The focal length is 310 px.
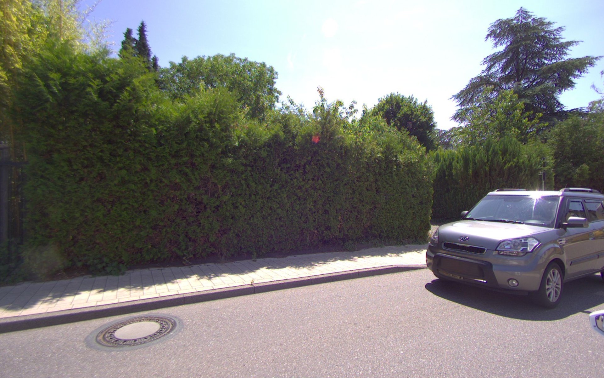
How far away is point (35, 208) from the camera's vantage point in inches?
187

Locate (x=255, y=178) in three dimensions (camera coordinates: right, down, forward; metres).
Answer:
(-1.03, -0.26, 6.53)

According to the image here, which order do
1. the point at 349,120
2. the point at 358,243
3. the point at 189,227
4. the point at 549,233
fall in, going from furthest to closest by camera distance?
the point at 349,120
the point at 358,243
the point at 189,227
the point at 549,233

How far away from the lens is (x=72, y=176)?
16.1 ft

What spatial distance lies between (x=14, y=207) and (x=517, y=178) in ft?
49.4

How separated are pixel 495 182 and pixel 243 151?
1118cm

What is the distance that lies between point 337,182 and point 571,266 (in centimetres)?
456

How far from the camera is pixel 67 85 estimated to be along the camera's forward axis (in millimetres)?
4796

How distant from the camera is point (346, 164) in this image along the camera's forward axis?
25.9 ft

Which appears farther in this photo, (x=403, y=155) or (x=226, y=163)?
(x=403, y=155)

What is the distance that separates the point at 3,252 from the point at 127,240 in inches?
67.1

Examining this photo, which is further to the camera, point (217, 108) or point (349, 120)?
point (349, 120)

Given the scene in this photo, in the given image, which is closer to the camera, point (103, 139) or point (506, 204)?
point (103, 139)

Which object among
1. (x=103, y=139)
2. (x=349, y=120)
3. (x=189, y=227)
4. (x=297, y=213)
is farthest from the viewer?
(x=349, y=120)

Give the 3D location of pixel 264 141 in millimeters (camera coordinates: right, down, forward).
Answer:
(-842, -1005, 6584)

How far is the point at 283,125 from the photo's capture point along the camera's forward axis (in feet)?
22.8

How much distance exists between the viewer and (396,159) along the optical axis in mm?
8603

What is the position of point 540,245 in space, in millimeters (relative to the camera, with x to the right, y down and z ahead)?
(3369, 741, 4419)

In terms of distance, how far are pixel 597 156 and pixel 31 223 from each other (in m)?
22.3

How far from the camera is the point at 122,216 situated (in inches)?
209

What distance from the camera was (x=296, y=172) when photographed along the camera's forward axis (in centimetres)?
707

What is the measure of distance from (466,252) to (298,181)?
358 centimetres

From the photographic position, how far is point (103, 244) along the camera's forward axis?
17.0ft
